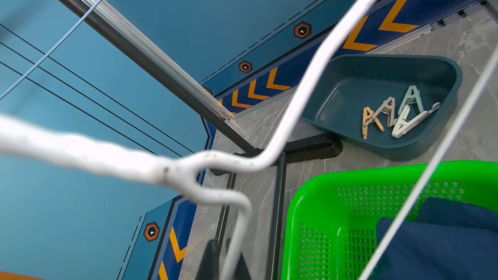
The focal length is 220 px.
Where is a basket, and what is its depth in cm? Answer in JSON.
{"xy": [339, 204], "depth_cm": 35.1}
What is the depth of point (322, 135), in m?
0.448
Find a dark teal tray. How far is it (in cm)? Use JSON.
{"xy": [361, 79], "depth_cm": 48.5}
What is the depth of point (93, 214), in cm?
50.9
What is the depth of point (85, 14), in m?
0.314
